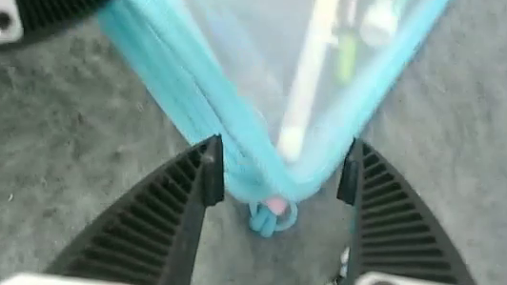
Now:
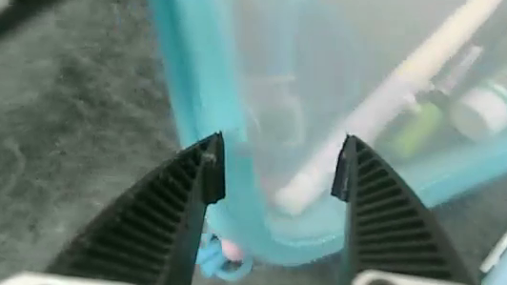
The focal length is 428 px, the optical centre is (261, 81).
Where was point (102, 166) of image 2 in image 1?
[29, 133]
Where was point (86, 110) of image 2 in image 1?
[21, 80]
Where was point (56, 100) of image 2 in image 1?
out of view
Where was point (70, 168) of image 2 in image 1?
out of view
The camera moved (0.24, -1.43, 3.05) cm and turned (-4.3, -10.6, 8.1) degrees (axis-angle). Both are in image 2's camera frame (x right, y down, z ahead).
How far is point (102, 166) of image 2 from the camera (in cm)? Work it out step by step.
Same point in image 1: (29, 133)
Lens distortion: small
Corrected for the turn = (29, 133) rotated by (4.3, 10.6, -8.1) degrees = (131, 122)
Disparity in y = 122 - 166 = -44 px
Pixels from centre = 122 - 81 = 41 px
Depth = (focal length * move down - pixels from centre * move ahead) / disparity = (428 * (-1.43) - 41 * 3.05) / (-44) = (-612.04 - 125.05) / (-44) = -737.09 / (-44) = 16.8 cm
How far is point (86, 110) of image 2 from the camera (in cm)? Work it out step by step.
Same point in image 1: (21, 80)
Lens distortion: small
Corrected for the turn = (21, 80) rotated by (4.3, 10.6, -8.1) degrees = (116, 75)
Disparity in y = 75 - 110 = -35 px
Pixels from centre = 75 - 81 = -6 px
Depth = (focal length * move down - pixels from centre * move ahead) / disparity = (428 * (-1.43) - (-6) * 3.05) / (-35) = (-612.04 - (-18.3)) / (-35) = -593.74 / (-35) = 17.0 cm
